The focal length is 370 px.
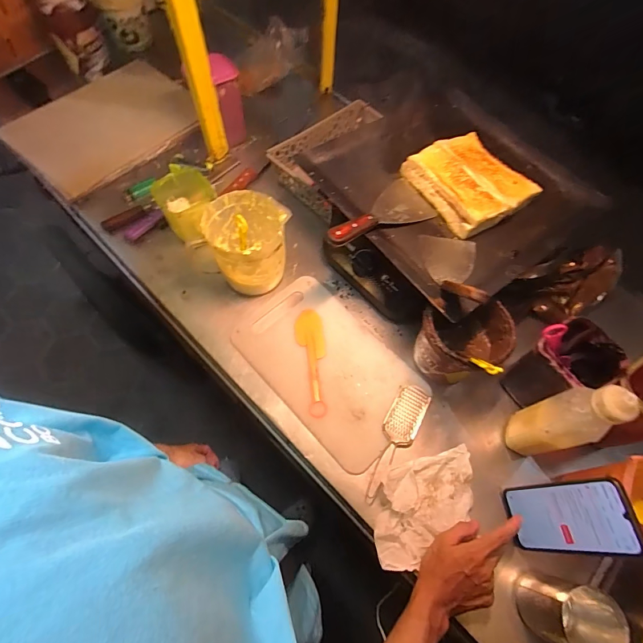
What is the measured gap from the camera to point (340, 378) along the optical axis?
0.621m

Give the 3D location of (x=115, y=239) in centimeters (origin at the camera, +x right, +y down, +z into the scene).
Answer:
(-40.9, -16.2, 73.3)

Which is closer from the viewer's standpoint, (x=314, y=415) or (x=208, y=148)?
(x=314, y=415)

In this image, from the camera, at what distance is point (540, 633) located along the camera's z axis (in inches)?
18.10

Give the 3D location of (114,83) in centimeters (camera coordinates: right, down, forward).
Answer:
(-53.0, -60.8, 94.4)

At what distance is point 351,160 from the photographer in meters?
0.650

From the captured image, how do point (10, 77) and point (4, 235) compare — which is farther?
point (4, 235)

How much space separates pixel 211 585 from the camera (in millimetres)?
262

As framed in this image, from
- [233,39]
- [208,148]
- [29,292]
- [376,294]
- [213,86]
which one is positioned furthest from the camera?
[29,292]

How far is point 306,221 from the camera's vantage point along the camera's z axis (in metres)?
0.778

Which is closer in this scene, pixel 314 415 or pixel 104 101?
pixel 314 415

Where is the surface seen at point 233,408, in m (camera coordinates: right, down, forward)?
(-0.339, 0.335, 1.423)

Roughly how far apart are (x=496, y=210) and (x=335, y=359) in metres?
0.350

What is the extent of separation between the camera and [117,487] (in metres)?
0.269

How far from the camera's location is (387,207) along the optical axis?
0.606 metres

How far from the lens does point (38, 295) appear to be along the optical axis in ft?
5.328

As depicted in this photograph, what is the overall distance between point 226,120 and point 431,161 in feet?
1.906

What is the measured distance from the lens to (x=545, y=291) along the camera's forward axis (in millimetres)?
653

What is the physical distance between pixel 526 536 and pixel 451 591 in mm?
142

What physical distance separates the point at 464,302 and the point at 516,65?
1.324 metres

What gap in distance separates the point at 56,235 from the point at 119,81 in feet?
3.306

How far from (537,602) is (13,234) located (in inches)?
86.03

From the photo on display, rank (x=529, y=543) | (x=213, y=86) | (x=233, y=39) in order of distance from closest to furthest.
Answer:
(x=529, y=543)
(x=213, y=86)
(x=233, y=39)
